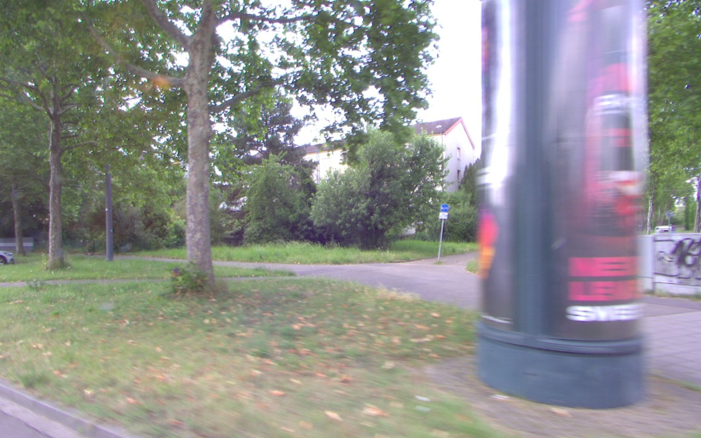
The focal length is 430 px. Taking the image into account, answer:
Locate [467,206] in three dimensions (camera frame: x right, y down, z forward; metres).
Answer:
(11.95, -1.20, 45.44)

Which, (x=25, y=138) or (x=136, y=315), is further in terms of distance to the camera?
(x=25, y=138)

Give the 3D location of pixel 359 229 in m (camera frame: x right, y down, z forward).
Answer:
(0.51, 0.70, 28.53)

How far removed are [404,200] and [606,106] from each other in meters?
23.1

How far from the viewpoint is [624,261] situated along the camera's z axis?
12.6ft

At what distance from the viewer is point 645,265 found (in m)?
4.09

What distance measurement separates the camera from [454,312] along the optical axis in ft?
27.8

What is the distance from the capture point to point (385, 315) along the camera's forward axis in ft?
26.2

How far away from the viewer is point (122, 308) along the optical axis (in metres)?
7.74

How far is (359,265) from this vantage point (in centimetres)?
2069

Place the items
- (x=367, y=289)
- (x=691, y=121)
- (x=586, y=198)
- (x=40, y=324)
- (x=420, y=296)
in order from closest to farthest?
1. (x=586, y=198)
2. (x=40, y=324)
3. (x=420, y=296)
4. (x=367, y=289)
5. (x=691, y=121)

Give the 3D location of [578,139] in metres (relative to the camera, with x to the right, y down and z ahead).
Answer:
(1.94, -0.65, 3.85)

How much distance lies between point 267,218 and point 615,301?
3268 cm

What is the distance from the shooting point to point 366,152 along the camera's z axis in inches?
1007

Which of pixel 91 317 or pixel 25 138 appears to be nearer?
pixel 91 317

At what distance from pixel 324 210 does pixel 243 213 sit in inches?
541

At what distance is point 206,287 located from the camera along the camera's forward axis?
8.73 meters

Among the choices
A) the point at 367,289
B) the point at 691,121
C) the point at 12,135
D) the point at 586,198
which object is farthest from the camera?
the point at 12,135

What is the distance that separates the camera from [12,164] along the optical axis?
861 inches

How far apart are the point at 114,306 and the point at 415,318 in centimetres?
567

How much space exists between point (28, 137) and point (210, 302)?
21473 millimetres

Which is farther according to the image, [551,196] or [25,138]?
[25,138]

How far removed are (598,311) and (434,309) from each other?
497cm
